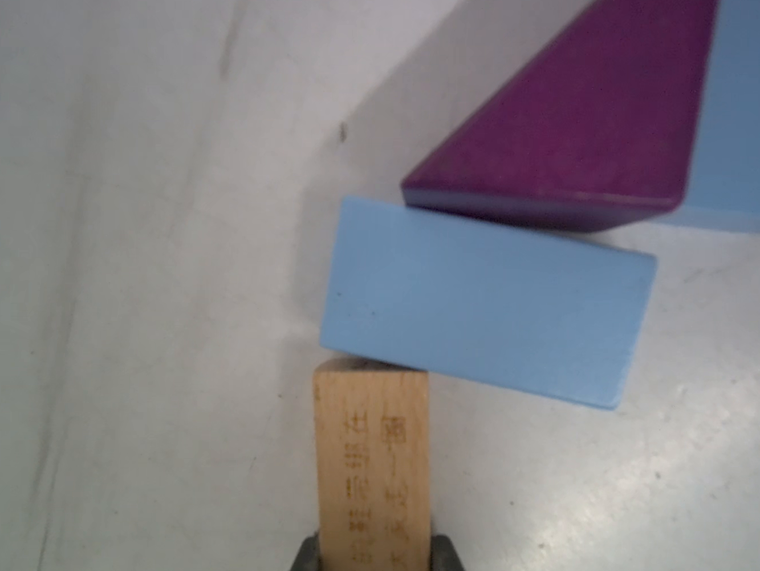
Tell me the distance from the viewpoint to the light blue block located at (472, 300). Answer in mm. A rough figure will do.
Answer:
roughly 70 millimeters
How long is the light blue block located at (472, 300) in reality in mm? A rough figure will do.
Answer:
roughly 55 millimeters
